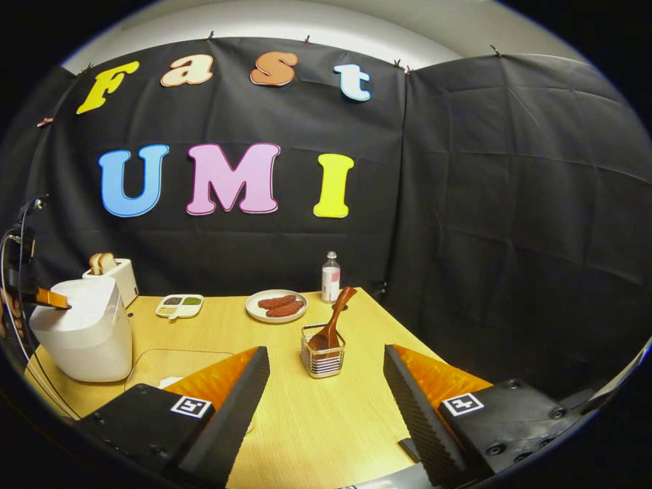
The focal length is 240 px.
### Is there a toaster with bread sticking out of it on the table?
Yes, a white toaster with bread in it is at the left side of the table.

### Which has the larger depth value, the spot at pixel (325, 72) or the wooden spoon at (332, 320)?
The spot at pixel (325, 72).

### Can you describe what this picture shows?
A fisheye view past two gripper jaws shows a light wooden table with food and kitchen items, in front of a black curtain bearing colourful letters.

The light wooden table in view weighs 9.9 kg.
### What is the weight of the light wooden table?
9.9 kg

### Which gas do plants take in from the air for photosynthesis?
Plants take in carbon dioxide for photosynthesis.

